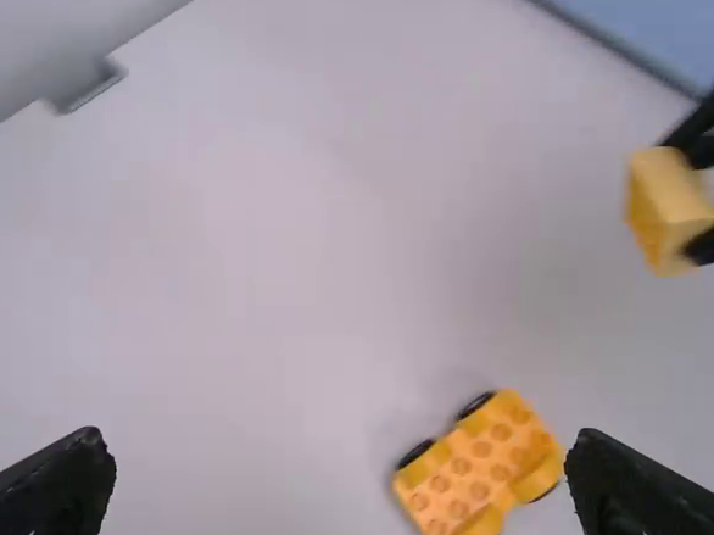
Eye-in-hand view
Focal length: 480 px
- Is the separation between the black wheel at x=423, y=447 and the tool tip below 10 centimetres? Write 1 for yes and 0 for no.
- 0
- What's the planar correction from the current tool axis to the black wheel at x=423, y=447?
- 5.2 centimetres to the right / 13.9 centimetres down
